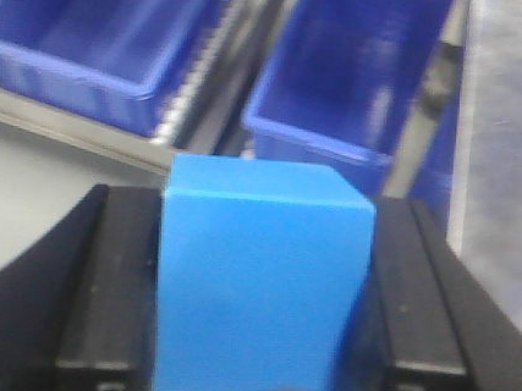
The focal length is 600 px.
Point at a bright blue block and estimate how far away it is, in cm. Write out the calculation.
Position in the image: (261, 295)
Edges: (159, 273), (363, 285)
Apparent span = √((363 - 159)² + (285 - 273)²) = 204 px
Actual span ≈ 3.3 cm
Distance from the camera = focal length × actual span / apparent span = 600 × 3.3 / 204 = 9.7 cm
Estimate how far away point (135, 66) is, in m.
1.17
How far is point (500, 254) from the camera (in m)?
0.35
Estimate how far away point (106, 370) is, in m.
0.07
